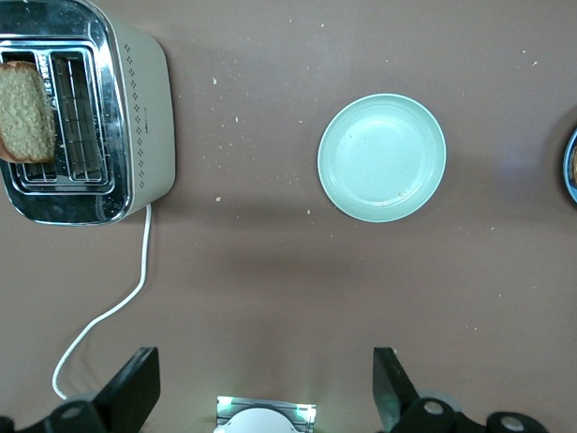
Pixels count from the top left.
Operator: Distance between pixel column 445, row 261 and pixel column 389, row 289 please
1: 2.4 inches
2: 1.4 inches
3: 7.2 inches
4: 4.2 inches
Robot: 4
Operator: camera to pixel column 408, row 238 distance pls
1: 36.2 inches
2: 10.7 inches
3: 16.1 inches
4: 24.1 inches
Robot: 4
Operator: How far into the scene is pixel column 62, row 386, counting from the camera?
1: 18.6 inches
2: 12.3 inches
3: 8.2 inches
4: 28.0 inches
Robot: 4
